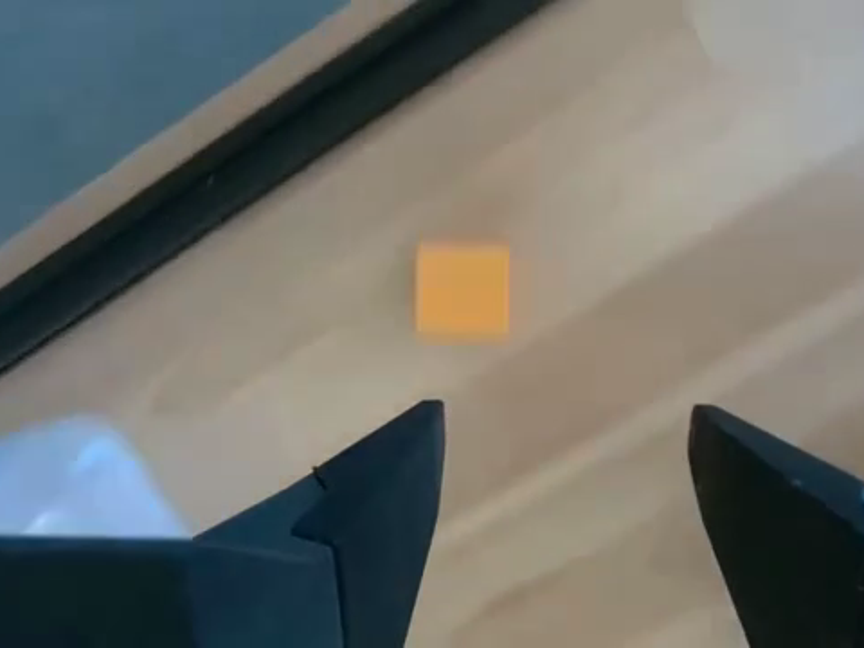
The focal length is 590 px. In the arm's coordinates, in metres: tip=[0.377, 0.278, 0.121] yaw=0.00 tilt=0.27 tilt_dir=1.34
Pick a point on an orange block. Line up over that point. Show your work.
Orange block: at (463, 269)
Where the gripper would land: (520, 351)
Error right in the image: about -0.022 m
Error up in the image: about 0.033 m
Image right, in the arm's axes = (cos(yaw), sin(yaw)) = (cos(0.00), sin(0.00)) = (1.000, 0.000)
Image up, in the arm's axes = (-sin(yaw), cos(yaw)) = (0.000, 1.000)
Move = error right * image right + error up * image up = -0.022 * (1.000, 0.000) + 0.033 * (0.000, 1.000) = (-0.022, 0.033) m
Target = tip + move = (0.377, 0.278) + (-0.022, 0.033) = (0.355, 0.311) m
Length of the move = sqrt((-0.022)^2 + 0.033^2) = 0.040 m
Lined up before moving (within 0.02 m)? 0.040 >= 0.02, so no
